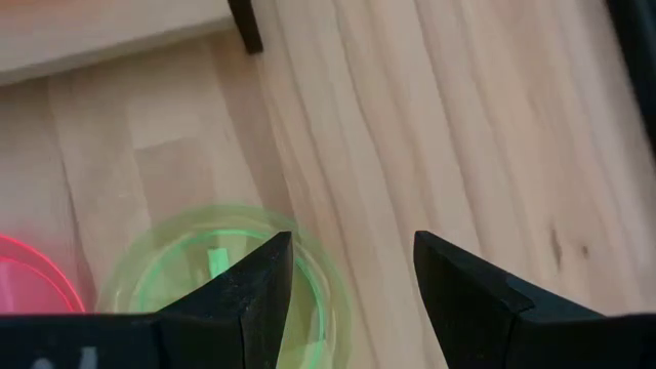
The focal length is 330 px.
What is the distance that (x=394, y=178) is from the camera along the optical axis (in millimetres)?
237

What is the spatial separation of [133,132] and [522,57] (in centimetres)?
28.8

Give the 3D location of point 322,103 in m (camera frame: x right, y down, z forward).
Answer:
(-0.002, -0.059, 0.236)

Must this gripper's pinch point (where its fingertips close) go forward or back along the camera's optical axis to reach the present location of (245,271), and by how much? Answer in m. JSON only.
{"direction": "back", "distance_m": 0.034}

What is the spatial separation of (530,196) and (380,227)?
115 millimetres

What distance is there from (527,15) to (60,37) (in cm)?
31.2

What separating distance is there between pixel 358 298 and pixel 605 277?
0.608 ft

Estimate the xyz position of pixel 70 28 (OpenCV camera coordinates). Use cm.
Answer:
(-14.0, -8.7, 18.0)

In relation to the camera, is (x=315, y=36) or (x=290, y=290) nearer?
(x=290, y=290)

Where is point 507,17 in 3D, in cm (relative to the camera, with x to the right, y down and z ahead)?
(14.0, -12.9, 25.0)

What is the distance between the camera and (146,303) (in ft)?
0.736

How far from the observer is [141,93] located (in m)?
0.227

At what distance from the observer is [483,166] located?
242mm

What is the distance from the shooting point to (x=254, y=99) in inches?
9.10

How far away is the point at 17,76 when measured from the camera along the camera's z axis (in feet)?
0.598

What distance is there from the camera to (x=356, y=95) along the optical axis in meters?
0.237

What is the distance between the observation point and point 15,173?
0.221 meters

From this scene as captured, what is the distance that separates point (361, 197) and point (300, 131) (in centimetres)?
6.3

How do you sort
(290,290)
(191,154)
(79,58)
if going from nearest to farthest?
(290,290), (79,58), (191,154)

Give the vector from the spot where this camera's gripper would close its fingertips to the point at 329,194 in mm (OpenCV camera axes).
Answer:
(-7, -13, 124)

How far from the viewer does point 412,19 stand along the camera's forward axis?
0.244 meters

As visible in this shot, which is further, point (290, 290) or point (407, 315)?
point (407, 315)

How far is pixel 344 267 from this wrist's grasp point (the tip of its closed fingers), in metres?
0.130

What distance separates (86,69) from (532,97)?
0.323 m

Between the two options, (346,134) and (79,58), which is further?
(346,134)

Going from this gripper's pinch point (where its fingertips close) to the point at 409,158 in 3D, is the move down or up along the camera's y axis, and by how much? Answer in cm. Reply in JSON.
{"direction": "up", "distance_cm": 3.9}

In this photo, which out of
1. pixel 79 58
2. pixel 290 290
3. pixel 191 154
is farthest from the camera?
pixel 191 154
